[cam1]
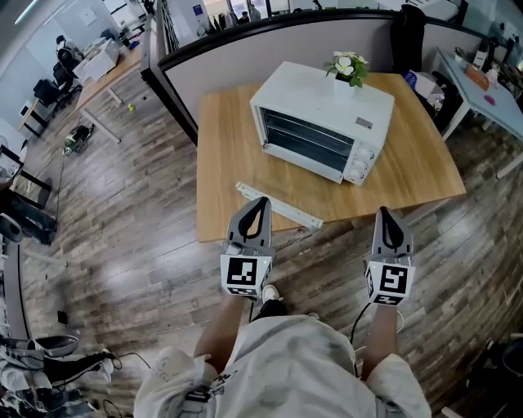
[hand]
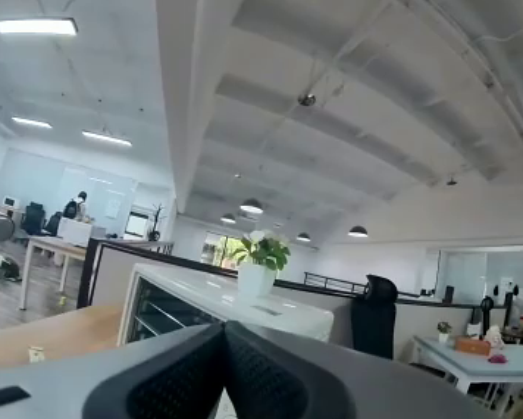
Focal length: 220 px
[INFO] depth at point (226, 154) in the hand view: 555 centimeters
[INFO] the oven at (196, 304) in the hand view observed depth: 35 centimeters
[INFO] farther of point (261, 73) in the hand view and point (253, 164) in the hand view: point (253, 164) in the hand view
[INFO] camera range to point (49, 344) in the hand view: 35 centimeters
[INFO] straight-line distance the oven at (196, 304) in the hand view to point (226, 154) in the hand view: 549 centimeters
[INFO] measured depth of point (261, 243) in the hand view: 48 centimeters
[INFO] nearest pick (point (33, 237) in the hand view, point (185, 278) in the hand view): point (185, 278) in the hand view
